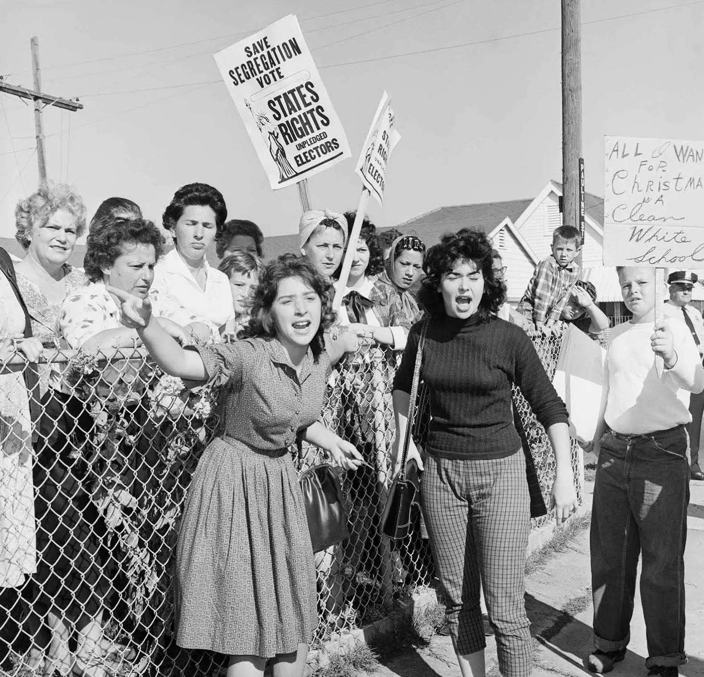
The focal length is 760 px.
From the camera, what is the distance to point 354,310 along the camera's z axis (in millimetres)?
4500

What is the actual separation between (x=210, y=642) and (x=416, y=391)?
4.56 feet

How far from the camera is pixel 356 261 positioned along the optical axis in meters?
4.91

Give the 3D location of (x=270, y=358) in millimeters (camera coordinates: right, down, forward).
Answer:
(-303, 73, 2826)

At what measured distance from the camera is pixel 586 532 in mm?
6098

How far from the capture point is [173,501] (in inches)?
130

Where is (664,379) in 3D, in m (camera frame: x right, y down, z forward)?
(1.48, 0.19, 3.61)

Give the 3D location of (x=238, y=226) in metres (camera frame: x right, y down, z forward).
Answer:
(-0.87, -0.86, 5.86)

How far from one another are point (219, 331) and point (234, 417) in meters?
1.11

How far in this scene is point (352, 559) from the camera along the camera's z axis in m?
4.20

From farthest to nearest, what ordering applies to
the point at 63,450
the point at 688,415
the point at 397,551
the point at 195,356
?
the point at 397,551 → the point at 688,415 → the point at 63,450 → the point at 195,356

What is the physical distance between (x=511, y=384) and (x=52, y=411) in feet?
6.44

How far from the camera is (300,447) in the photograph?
3502mm

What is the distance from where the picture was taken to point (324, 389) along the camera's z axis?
120 inches

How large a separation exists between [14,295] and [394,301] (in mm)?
2365

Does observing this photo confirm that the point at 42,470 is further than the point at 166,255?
No

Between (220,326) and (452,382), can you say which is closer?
(452,382)

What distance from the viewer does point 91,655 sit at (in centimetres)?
324

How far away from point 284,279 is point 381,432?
5.24ft

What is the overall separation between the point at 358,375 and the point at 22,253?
61.0 ft

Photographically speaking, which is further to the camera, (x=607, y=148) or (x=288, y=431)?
(x=607, y=148)

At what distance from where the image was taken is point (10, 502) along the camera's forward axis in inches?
112

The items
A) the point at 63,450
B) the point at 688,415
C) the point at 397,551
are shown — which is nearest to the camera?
the point at 63,450
